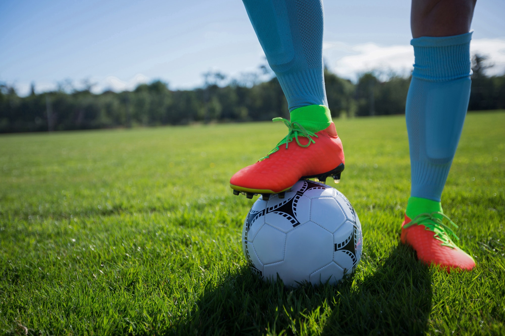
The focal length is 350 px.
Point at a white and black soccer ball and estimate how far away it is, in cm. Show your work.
Position in the image: (303, 236)
Edges: (242, 241), (361, 231)
Apparent size = √((361 − 242)² + (241 − 231)²) = 119 px
True size ≈ 21.7 cm
Depth = focal length × true size / apparent size = 350 × 21.7 / 119 = 63.8 cm
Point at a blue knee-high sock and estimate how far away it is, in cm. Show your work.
Position in the image: (437, 109)
Edges: (426, 198), (446, 36)
Apparent size = √((446 − 426)² + (198 − 36)²) = 163 px
True size ≈ 33.2 cm
Depth = focal length × true size / apparent size = 350 × 33.2 / 163 = 71.3 cm
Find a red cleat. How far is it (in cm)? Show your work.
Position in the image: (292, 162)
Edges: (231, 187), (341, 141)
Apparent size = √((341 − 231)² + (187 − 141)²) = 119 px
True size ≈ 22.5 cm
Depth = focal length × true size / apparent size = 350 × 22.5 / 119 = 66.2 cm
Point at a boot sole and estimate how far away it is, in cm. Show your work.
Position in the image: (282, 193)
Edges: (233, 193), (343, 170)
Apparent size = √((343 − 233)² + (193 − 170)²) = 112 px
True size ≈ 20.2 cm
Depth = focal length × true size / apparent size = 350 × 20.2 / 112 = 63.1 cm
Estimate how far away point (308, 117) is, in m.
0.689
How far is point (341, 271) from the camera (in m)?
0.635
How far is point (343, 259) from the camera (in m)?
0.636
